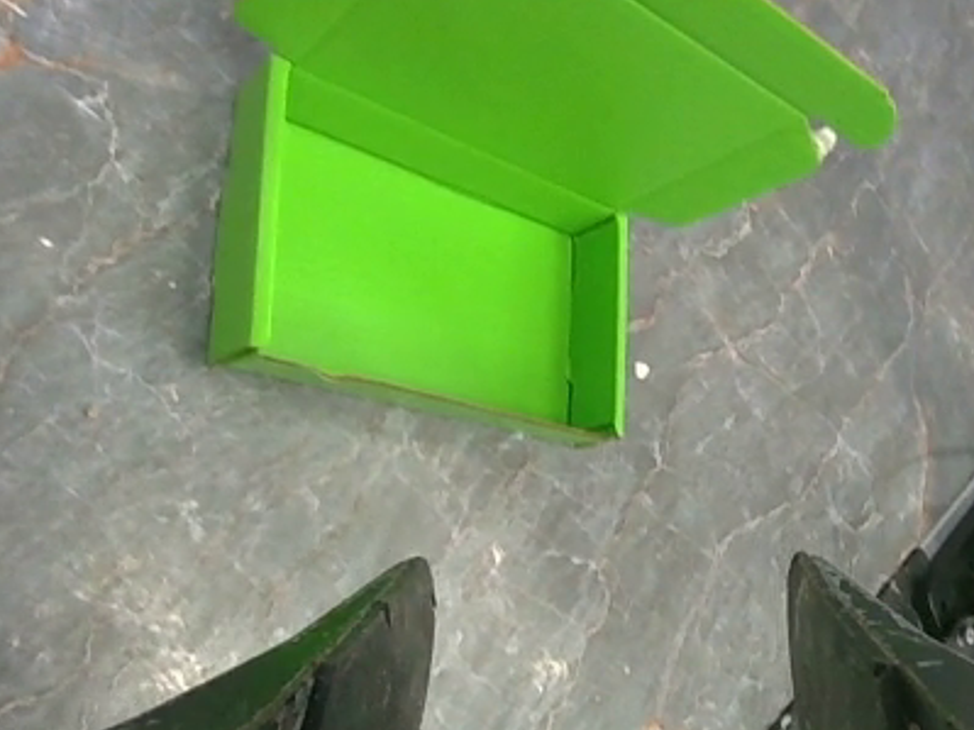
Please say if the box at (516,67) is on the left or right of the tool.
left

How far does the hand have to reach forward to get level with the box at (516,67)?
6.1 in

